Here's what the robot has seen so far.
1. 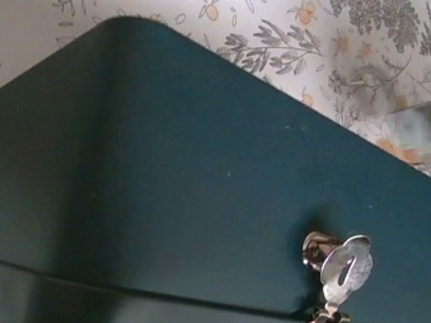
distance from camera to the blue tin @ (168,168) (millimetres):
117
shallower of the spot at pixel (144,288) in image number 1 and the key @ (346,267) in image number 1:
spot at pixel (144,288) in image number 1
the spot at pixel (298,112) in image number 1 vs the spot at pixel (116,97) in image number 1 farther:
spot at pixel (298,112) in image number 1
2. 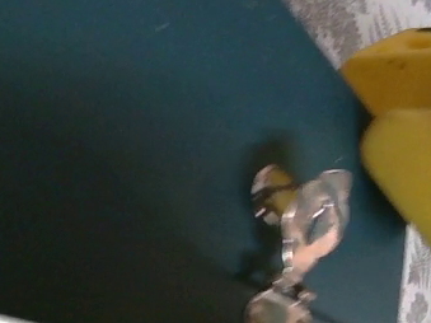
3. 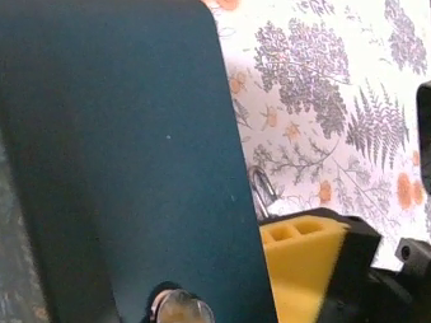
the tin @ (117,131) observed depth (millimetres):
107
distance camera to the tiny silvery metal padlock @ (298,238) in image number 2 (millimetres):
99
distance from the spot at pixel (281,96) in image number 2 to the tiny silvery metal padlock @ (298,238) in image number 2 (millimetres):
30
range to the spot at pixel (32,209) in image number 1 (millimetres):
121
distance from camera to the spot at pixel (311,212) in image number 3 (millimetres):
215
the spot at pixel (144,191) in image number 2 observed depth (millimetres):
77
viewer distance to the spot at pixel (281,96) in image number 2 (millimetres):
108
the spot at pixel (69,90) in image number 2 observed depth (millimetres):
68
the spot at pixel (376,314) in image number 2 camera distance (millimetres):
141
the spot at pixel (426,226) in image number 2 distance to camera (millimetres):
129
